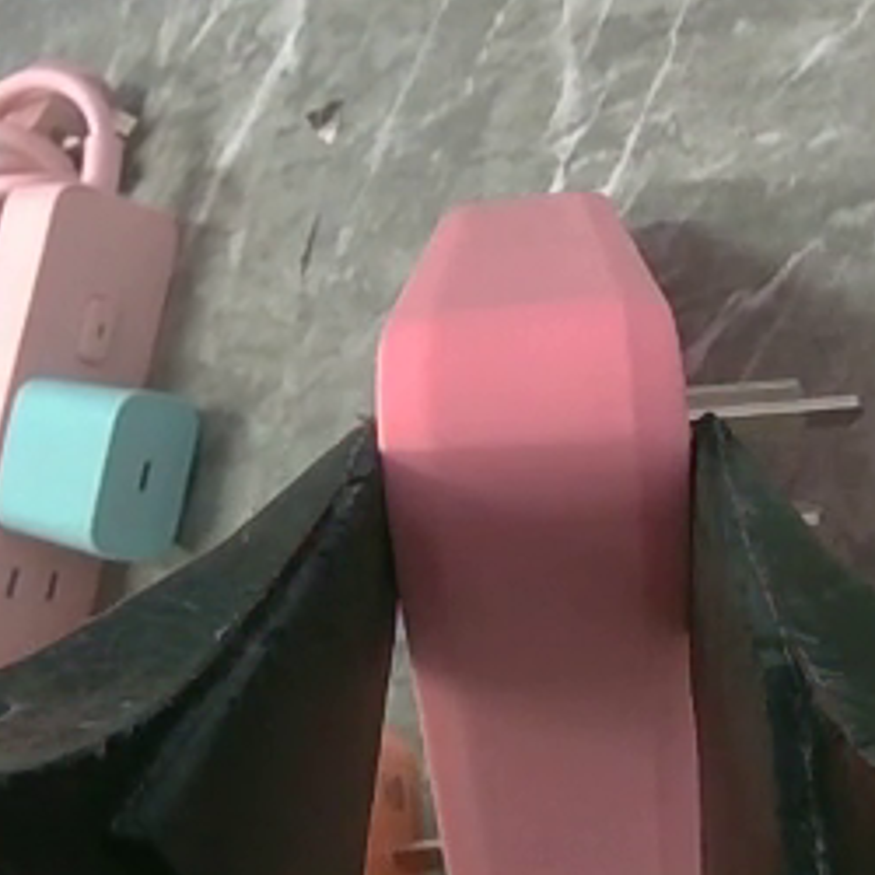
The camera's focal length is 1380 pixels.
With zero at the image's left edge, would a horizontal ruler reading at the pink triangular socket block at (530, 358) exceed one at the pink power strip at (85, 253)? -> Yes
If you faced the camera, which of your ears, left or right, would be farther from the teal charger at (92, 463)? -> Left
Is the sign of range_to(the teal charger at (92, 463)) minus range_to(the pink triangular socket block at (530, 358)) positive or negative? -> Positive
Compared with the right side of the image, does the left side show more or less of the pink power strip at (85, 253)? -> More
Suppose the pink triangular socket block at (530, 358) is dragged straight away from the teal charger at (92, 463). Which way does it move in the camera's view, right or left? -> Right
Suppose one were moved onto the camera's line of sight to the other, both keeping their distances. Which of the teal charger at (92, 463) or the pink triangular socket block at (530, 358) would do the blocking? -> The pink triangular socket block
